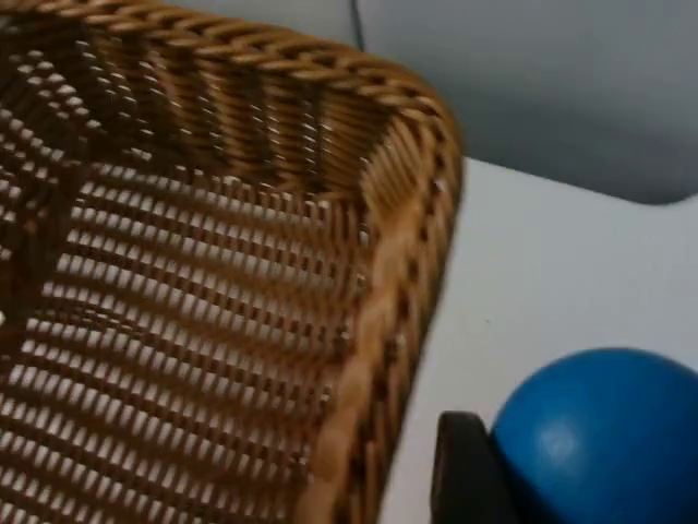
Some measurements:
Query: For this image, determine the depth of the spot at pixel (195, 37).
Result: I'd estimate 260 millimetres.
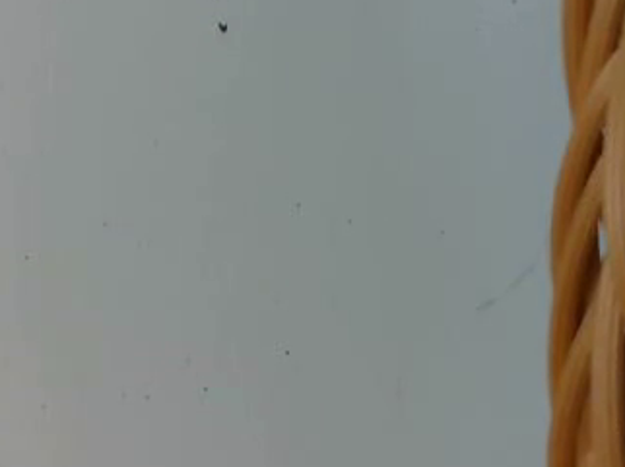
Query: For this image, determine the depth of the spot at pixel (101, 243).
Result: I'd estimate 296 millimetres.
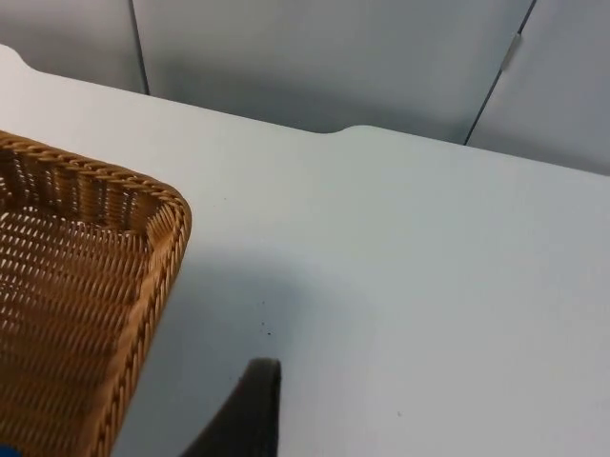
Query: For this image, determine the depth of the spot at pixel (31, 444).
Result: I'd estimate 429 millimetres.
